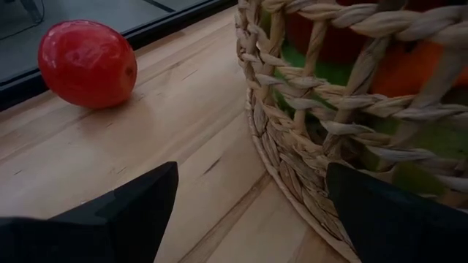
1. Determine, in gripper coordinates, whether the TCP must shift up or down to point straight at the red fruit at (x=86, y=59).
up
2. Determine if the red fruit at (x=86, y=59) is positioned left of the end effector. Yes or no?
yes
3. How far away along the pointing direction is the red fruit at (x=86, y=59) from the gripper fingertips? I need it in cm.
10.4
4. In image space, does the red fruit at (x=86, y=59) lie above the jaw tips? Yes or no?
yes
